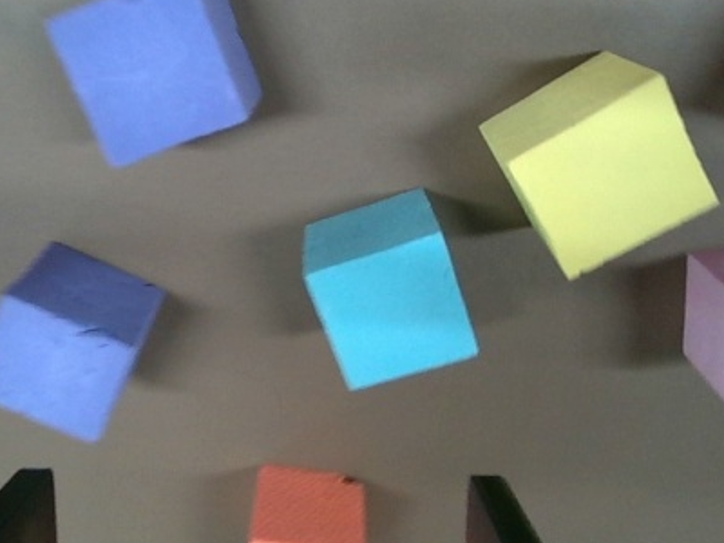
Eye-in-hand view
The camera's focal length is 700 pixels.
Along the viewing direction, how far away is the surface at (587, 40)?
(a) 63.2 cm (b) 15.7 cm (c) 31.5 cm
(c) 31.5 cm
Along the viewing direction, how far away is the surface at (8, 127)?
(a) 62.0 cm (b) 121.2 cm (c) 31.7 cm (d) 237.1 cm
(c) 31.7 cm
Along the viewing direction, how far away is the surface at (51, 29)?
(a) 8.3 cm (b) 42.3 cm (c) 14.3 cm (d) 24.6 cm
(d) 24.6 cm
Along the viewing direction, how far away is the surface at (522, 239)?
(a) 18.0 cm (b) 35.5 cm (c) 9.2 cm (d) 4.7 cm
(b) 35.5 cm
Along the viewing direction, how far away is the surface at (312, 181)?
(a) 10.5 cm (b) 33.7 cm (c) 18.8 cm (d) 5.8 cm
(b) 33.7 cm
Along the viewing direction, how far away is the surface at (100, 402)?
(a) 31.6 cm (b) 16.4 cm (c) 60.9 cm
(a) 31.6 cm
